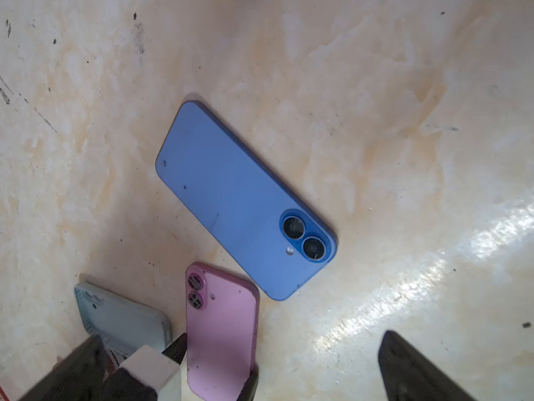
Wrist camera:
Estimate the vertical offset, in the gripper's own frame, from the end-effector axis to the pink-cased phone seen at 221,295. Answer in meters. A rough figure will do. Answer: down 0.09 m
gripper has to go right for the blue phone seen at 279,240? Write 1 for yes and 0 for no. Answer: 1
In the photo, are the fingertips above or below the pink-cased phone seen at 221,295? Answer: below
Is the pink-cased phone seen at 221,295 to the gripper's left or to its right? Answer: left
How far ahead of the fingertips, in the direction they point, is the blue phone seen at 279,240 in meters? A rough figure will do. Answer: approximately 0.10 m
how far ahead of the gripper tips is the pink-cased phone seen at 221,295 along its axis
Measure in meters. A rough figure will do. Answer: approximately 0.11 m
